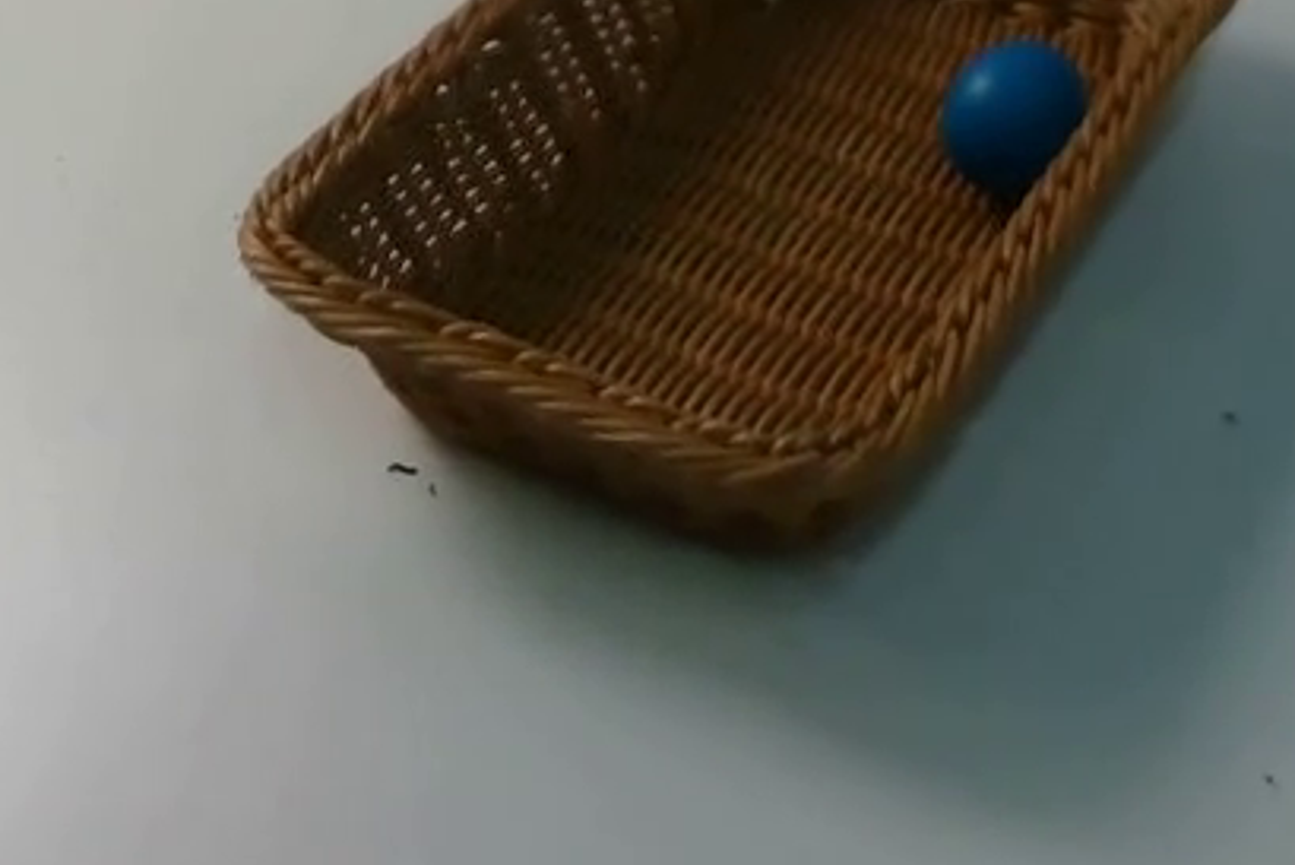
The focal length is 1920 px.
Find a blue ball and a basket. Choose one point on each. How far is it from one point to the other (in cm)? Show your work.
Blue ball: at (1011, 112), depth ~ 55.6 cm
Basket: at (647, 236), depth ~ 57.4 cm
Difference in the image plane ~ 11.0 cm
Depth difference = 57.4 - 55.6 = 1.8 cm
Straight-line distance = sqrt(difference in the image plane**2 + depth difference**2) = sqrt(11.0**2 + 1.8**2) = 11.1 cm
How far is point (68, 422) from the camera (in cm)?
54.0
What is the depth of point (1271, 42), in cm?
64.7
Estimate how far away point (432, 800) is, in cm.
45.8
